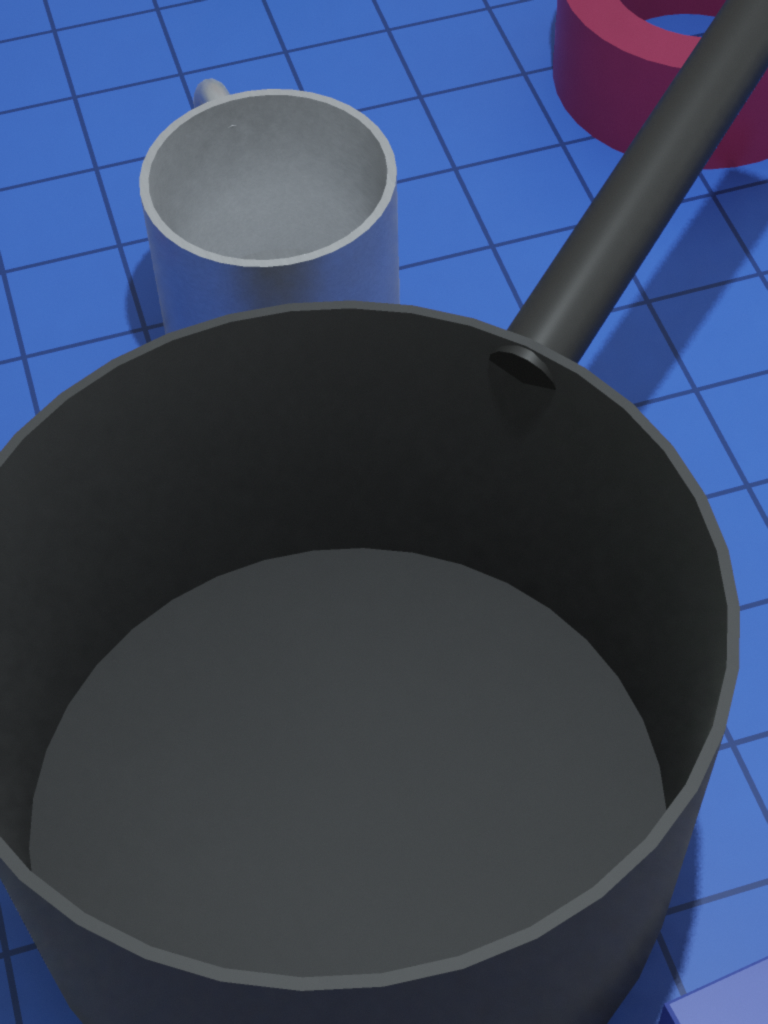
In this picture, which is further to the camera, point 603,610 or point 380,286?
point 380,286

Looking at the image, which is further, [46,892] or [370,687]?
[370,687]

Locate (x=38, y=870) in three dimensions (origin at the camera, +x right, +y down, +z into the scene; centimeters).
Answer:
(-10.0, 10.4, 51.5)

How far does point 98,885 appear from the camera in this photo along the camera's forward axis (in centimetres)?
51.2

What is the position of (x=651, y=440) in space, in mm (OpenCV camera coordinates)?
(70, -19, 464)

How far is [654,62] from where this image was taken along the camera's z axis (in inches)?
25.78

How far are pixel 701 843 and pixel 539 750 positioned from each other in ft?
0.179

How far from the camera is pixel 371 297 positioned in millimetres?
590

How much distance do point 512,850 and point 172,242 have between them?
217mm

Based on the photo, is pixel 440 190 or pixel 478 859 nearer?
pixel 478 859

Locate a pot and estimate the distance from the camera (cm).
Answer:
(370,646), 55.8 cm

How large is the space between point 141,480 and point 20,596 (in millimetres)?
51

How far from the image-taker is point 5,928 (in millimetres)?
509

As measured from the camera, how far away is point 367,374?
514 mm

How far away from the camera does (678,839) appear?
0.417m

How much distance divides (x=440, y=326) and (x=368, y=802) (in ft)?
0.469

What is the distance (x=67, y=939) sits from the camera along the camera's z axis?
406 mm

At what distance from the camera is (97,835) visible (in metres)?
0.521
